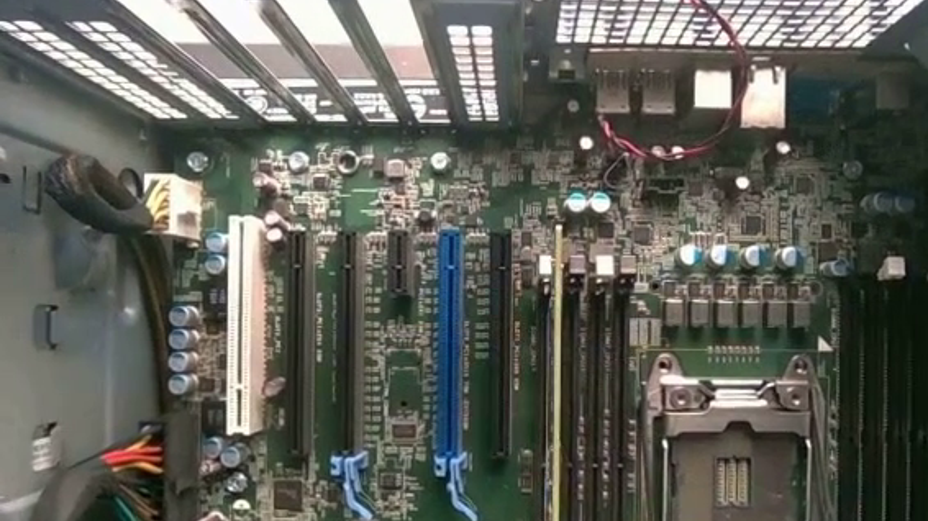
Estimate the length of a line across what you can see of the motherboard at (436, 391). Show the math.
True size: about 30.6 cm
Opposite edges: (171, 391), (920, 391)
Apparent size = 920 - 171 = 749 px
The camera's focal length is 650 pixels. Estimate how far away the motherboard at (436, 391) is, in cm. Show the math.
Distance = focal length * true size / apparent size = 650 * 30.6 / 749 = 26.6 cm
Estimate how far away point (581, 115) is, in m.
0.265
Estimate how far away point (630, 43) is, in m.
0.230
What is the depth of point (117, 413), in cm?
24.2
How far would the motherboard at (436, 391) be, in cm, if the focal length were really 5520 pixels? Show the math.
Distance = focal length * true size / apparent size = 5520 * 30.6 / 749 = 225.5 cm
